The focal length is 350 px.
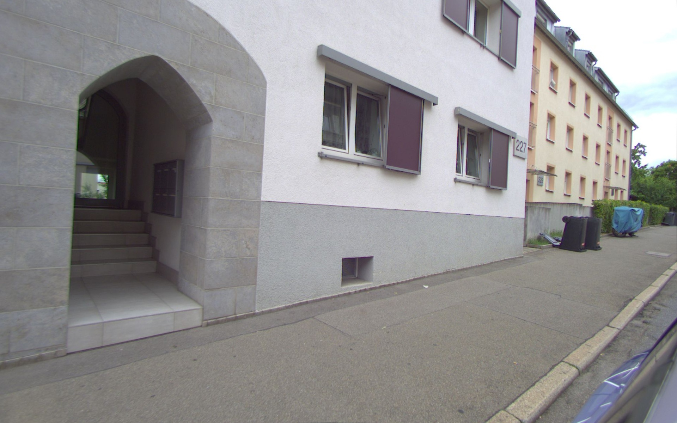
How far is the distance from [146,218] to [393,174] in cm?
442

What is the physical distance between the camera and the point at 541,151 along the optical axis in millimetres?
17517

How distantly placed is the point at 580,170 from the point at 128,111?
24395 millimetres

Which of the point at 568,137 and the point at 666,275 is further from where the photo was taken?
the point at 568,137

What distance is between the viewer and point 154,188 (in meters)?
5.26

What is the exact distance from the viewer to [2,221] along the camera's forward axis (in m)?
2.67

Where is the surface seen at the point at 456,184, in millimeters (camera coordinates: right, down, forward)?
(2423, -443, 6908)

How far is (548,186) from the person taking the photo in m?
18.3

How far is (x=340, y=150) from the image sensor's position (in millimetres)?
5280

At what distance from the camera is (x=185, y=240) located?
416 cm

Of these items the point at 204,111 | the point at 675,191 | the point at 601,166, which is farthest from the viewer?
the point at 675,191

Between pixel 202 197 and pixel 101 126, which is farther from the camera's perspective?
pixel 101 126

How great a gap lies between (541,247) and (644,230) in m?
13.6

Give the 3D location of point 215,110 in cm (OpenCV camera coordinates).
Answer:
(-126, -99, 370)

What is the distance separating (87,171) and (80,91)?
958 centimetres

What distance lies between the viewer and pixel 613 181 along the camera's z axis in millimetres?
27102

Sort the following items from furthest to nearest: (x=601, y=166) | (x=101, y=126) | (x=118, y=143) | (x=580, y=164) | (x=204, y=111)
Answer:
(x=601, y=166) > (x=580, y=164) > (x=101, y=126) > (x=118, y=143) > (x=204, y=111)

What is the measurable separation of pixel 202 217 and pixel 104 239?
261 centimetres

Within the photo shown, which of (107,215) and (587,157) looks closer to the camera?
(107,215)

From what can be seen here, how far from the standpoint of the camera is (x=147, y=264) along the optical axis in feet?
17.3

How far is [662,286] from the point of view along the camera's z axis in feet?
21.2

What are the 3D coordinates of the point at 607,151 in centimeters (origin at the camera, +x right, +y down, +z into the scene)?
(2009, -394, 2573)

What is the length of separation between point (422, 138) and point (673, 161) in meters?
43.6
